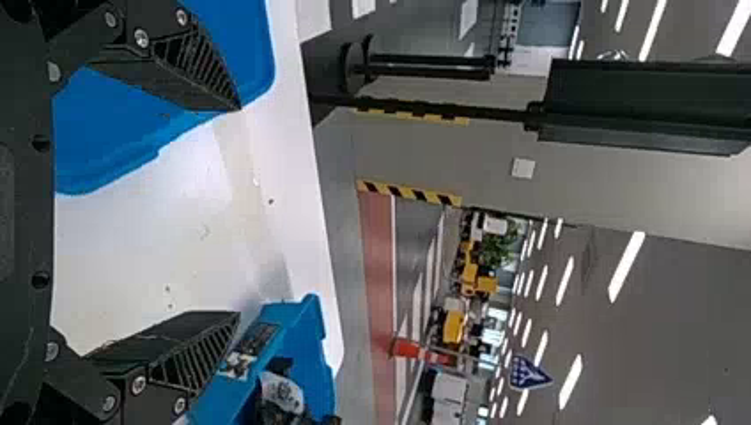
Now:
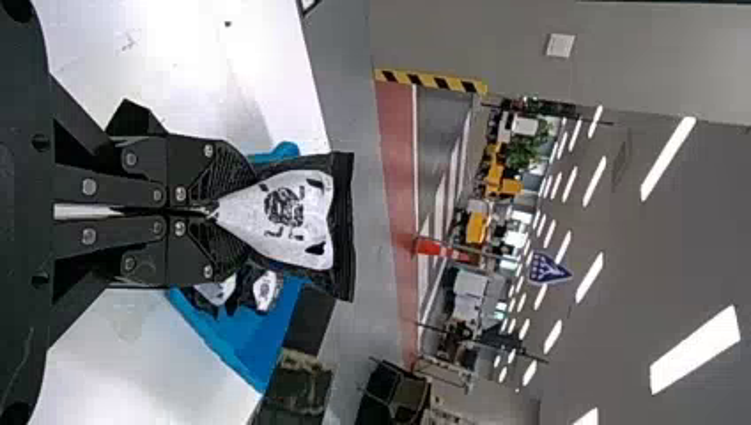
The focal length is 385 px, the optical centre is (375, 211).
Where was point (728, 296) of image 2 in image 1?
[706, 406]
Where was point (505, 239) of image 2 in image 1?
[482, 337]
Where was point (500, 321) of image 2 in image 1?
out of view
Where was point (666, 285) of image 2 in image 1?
[646, 392]
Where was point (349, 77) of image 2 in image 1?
[336, 188]
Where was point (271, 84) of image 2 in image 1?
[295, 240]
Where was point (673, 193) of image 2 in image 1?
[639, 296]
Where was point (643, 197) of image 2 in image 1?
[612, 300]
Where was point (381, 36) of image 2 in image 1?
[366, 153]
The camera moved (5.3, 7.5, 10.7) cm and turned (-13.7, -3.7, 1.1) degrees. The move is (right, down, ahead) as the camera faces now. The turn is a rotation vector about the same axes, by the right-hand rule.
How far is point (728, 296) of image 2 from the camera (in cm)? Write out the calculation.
Match in image 1: (706, 406)
Lens distortion: small
Corrected for the turn = (706, 406) rotated by (13.7, 3.7, -1.1) degrees = (723, 302)
Shift in y = 302 − 296 = 6 px, too small to triangulate
Depth ≈ 273.7 cm
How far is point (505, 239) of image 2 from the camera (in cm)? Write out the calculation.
Match in image 1: (482, 337)
Lens distortion: small
Corrected for the turn = (482, 337) rotated by (13.7, 3.7, -1.1) degrees = (505, 240)
Shift in y = 240 − 239 = 1 px, too small to triangulate
Depth ≈ 817.9 cm
